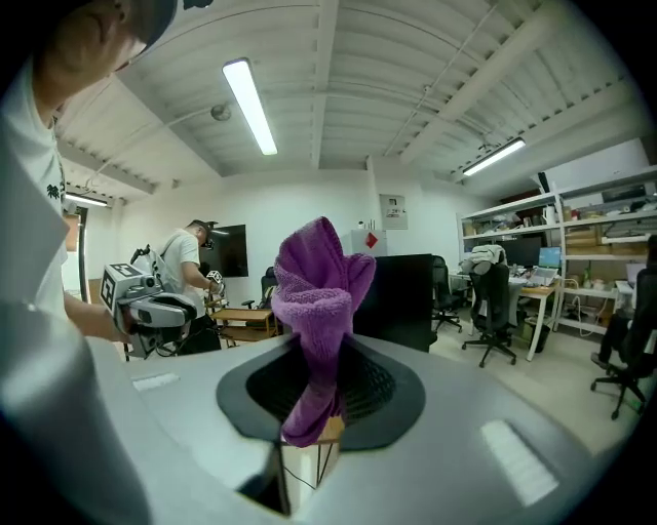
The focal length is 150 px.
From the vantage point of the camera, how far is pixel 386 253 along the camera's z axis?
5.968 ft

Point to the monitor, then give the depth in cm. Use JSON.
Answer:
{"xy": [400, 292], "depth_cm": 46.8}

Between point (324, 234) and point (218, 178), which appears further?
point (218, 178)

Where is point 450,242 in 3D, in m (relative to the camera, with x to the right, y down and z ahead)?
(2.263, -0.349, 2.443)

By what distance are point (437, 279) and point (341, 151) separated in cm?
233.1

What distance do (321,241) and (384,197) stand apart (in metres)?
2.419

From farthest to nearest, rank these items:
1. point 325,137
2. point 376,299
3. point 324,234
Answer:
1. point 325,137
2. point 376,299
3. point 324,234

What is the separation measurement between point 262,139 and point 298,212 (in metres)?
1.113

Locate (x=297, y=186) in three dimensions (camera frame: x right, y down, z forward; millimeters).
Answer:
(-481, -1163, 2234)

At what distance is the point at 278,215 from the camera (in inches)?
86.84

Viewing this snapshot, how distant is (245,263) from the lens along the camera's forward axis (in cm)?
183.5

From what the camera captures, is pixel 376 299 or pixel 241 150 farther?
pixel 241 150

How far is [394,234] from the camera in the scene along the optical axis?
2179 millimetres

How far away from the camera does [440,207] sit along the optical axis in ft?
8.005

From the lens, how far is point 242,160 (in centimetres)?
202.0

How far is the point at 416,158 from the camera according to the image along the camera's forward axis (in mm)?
2169

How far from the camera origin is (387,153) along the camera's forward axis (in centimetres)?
205.4

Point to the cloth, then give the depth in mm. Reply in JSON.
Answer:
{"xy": [318, 296], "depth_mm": 91}

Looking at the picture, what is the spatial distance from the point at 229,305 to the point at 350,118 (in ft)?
9.991
